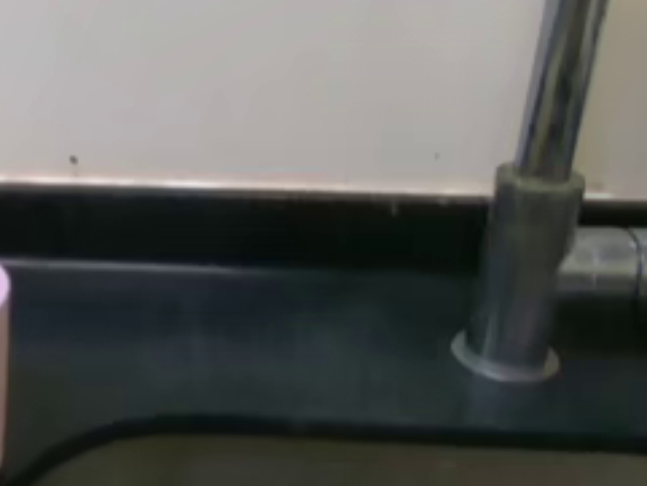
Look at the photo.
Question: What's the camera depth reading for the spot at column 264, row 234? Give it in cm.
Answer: 49.2cm.

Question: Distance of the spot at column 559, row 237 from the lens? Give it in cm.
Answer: 40.2cm.

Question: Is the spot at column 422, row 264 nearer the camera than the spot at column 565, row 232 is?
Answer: No.

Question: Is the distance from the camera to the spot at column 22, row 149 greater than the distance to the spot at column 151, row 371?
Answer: Yes.

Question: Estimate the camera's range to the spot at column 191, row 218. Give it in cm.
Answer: 48.4cm.

